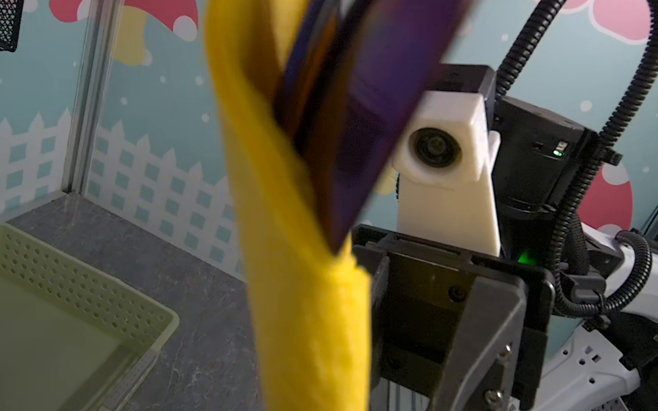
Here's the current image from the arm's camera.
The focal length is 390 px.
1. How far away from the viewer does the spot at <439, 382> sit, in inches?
approximately 5.6 inches
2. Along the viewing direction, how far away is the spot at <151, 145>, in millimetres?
approximately 763 millimetres
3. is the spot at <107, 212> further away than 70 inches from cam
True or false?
false
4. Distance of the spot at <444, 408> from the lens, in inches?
approximately 5.3 inches
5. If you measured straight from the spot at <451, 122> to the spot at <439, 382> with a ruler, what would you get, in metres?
approximately 0.087 metres
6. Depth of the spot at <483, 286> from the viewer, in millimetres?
approximately 168 millimetres
